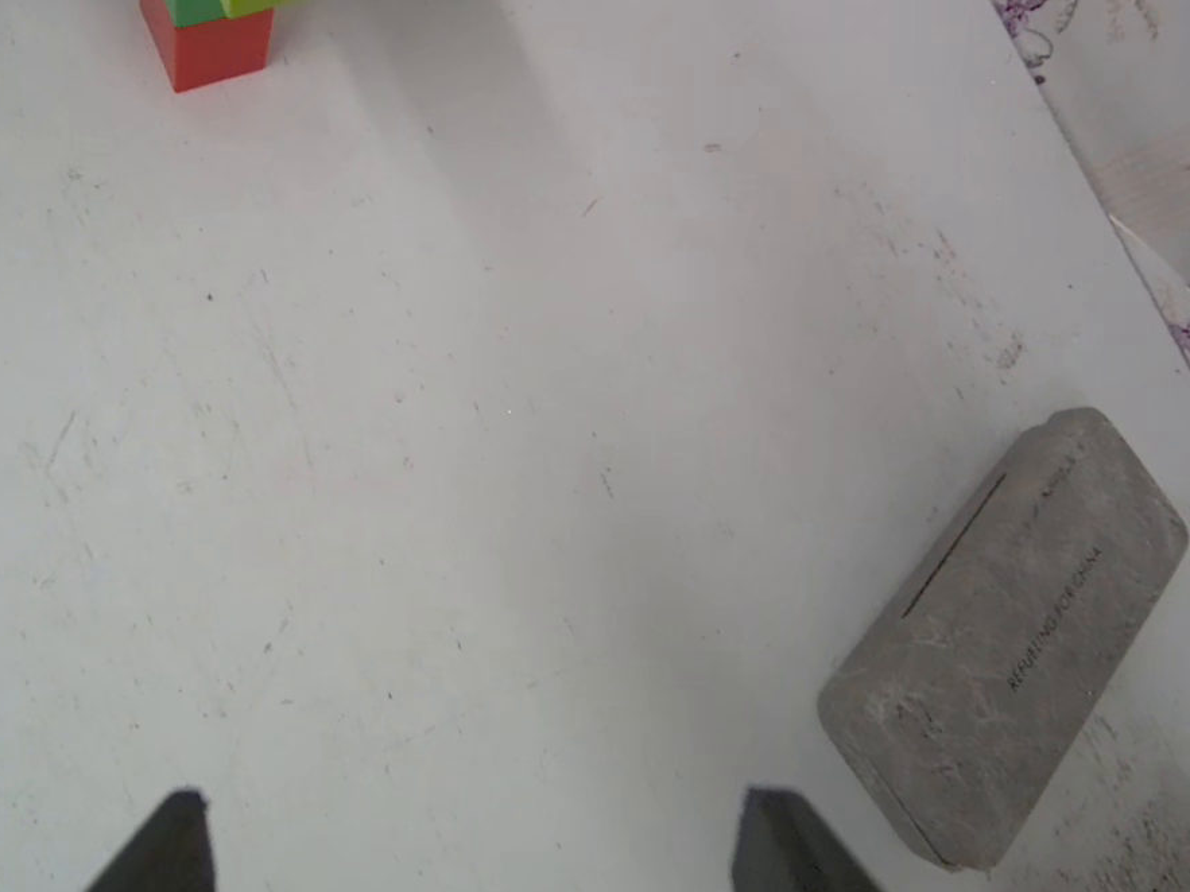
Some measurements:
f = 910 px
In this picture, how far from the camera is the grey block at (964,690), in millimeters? ~305 millimeters
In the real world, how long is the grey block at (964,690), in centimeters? ~16.5 centimeters
